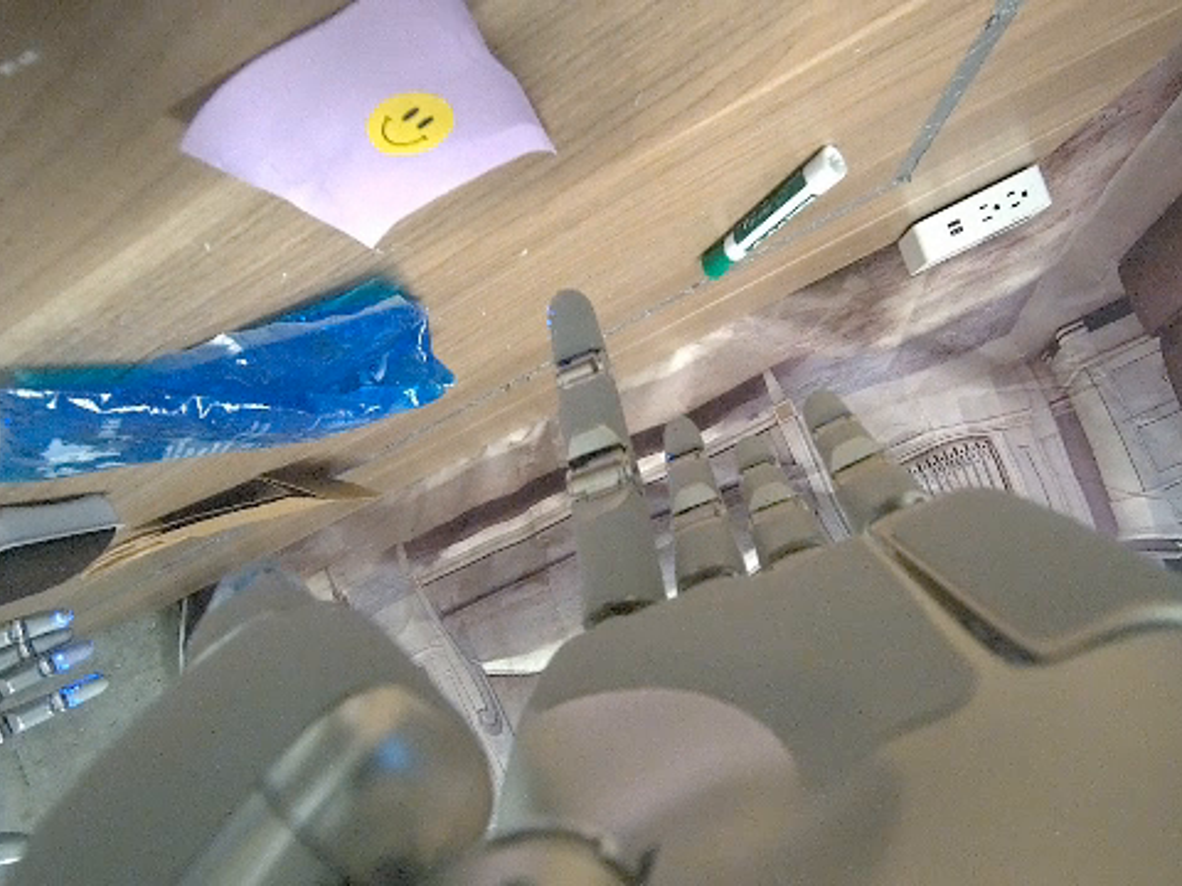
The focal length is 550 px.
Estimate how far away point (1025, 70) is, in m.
0.325
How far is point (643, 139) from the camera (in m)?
0.218
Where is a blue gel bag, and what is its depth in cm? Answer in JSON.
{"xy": [210, 397], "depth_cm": 22.7}
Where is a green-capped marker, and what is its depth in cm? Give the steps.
Location: (774, 207)
Edges: (703, 270), (841, 155)
Span in the image = sqrt((841 - 703)^2 + (270 - 155)^2) = 180 px
True span: about 11.2 cm
Distance from the camera = focal length * true span / span in the image = 550 * 11.2 / 180 = 34.2 cm
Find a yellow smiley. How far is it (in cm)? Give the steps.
Location: (382, 114)
Edges: (368, 125), (451, 125)
Span in the image = 451 - 368 = 83 px
True span: about 2.2 cm
Distance from the camera = focal length * true span / span in the image = 550 * 2.2 / 83 = 14.6 cm
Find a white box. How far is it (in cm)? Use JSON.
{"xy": [971, 217], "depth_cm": 60.1}
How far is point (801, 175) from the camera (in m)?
0.316
